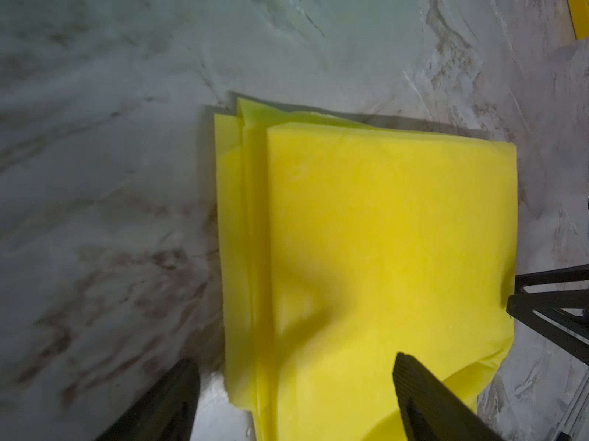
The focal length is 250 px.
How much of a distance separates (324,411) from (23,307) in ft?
0.372

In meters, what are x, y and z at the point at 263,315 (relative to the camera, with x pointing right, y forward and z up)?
(-0.012, 0.095, -0.034)

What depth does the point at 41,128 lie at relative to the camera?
0.072 m

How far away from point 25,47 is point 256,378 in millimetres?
122

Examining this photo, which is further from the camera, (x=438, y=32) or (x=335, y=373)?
(x=438, y=32)

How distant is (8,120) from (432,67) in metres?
0.210

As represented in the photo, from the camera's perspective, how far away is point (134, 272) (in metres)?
0.083

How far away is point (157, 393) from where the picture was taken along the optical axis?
7.3 centimetres

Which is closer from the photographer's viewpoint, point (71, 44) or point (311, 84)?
point (71, 44)

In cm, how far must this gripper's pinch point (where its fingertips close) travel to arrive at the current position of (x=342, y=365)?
2.9

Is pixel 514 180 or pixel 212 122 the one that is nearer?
pixel 212 122

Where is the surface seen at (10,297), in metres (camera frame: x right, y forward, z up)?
(-0.079, 0.069, -0.020)

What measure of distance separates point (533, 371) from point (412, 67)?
1.173ft

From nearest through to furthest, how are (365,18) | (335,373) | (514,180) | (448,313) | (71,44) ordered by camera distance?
(71,44), (335,373), (365,18), (448,313), (514,180)

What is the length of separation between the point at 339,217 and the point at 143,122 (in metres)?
0.080

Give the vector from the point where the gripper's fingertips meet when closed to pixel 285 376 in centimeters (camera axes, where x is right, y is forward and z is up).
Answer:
(-0.5, 0.3, -0.5)

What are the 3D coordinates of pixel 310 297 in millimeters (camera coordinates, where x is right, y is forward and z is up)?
(7, 101, -30)

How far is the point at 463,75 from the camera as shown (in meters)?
0.189

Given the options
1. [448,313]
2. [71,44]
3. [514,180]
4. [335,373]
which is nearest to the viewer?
[71,44]

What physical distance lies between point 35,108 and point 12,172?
1.8 centimetres

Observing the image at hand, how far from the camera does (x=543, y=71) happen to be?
272mm

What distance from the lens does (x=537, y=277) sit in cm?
21.3

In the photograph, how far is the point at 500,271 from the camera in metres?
0.191

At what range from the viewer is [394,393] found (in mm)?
132

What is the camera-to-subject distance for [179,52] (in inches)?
3.54

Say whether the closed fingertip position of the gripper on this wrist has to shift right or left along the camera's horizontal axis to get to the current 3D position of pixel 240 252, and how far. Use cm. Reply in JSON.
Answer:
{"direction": "left", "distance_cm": 2.2}

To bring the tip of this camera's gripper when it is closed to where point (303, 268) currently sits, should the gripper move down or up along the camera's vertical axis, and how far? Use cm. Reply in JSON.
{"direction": "up", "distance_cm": 3.5}
